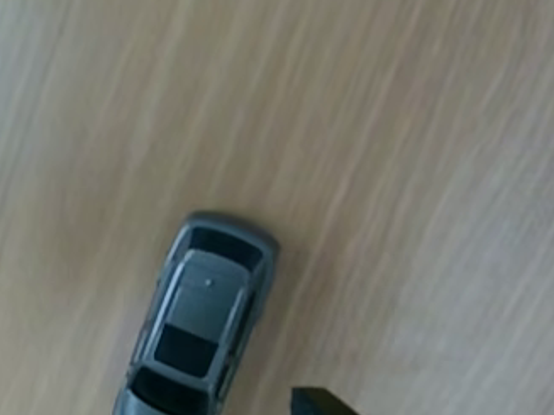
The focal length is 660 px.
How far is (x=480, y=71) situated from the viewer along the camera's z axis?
170 mm

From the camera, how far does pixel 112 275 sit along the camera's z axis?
0.174 m

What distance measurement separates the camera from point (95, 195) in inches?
6.73

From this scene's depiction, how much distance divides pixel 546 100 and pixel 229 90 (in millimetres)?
77

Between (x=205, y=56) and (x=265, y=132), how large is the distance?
2.4cm

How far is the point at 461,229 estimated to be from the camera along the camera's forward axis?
0.573 ft

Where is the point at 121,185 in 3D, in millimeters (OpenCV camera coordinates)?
(-41, -6, 171)

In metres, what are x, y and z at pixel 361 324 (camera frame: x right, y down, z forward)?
(0.022, 0.031, 0.177)

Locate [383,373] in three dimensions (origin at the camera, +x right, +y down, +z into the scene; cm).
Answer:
(2.8, 4.4, 17.9)

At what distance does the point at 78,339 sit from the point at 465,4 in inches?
5.18

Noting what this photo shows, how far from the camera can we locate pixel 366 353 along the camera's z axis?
17.8 cm

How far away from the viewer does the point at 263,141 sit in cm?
17.0

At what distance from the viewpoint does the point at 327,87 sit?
16.9 centimetres

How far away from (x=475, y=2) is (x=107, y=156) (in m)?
0.098

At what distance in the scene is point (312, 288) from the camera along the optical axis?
0.176 metres

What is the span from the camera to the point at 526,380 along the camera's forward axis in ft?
0.591

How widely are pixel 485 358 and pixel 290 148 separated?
75 millimetres

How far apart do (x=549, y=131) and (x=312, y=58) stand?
6.1cm
